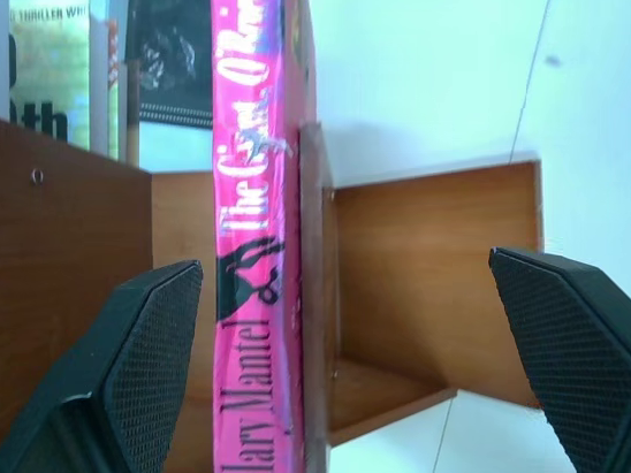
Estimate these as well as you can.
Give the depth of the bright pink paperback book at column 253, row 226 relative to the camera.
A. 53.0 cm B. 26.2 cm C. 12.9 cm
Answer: C
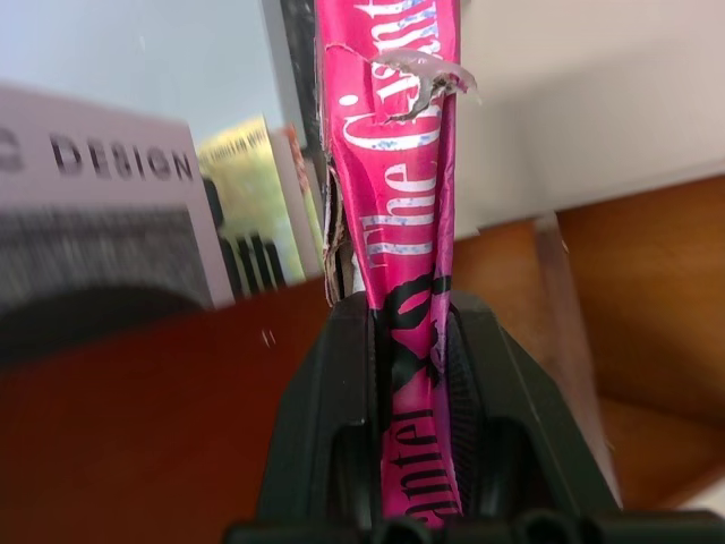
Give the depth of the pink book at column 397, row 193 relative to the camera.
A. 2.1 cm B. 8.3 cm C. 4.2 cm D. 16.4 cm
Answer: B
